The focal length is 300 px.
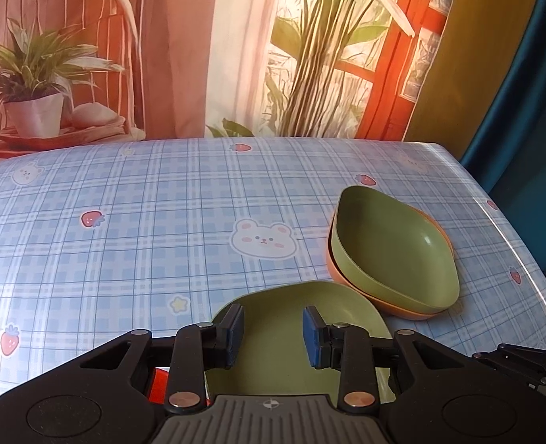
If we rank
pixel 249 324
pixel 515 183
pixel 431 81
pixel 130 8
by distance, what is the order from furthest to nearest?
1. pixel 431 81
2. pixel 515 183
3. pixel 130 8
4. pixel 249 324

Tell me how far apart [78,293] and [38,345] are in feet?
0.209

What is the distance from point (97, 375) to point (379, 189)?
398mm

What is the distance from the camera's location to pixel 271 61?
17.17 inches

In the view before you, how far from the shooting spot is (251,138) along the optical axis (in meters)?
0.453

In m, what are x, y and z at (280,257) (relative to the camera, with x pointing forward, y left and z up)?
(0.289, -0.008, -0.035)

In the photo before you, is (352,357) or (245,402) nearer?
(245,402)

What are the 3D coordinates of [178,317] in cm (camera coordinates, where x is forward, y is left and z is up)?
(22.8, 7.8, -7.7)

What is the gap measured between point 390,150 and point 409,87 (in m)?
0.137

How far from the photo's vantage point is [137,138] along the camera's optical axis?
49.7cm

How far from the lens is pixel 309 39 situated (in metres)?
0.411

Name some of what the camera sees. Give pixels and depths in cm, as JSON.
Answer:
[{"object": "blue plaid cloth", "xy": [138, 231], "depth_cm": 28.1}, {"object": "light green plate", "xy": [277, 311], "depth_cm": 22.9}]

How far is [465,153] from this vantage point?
0.639 metres

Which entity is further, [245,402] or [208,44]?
[208,44]

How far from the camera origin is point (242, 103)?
0.487 m

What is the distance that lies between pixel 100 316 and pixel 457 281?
334mm

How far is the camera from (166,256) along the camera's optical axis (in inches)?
10.49

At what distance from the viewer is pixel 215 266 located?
10.61 inches
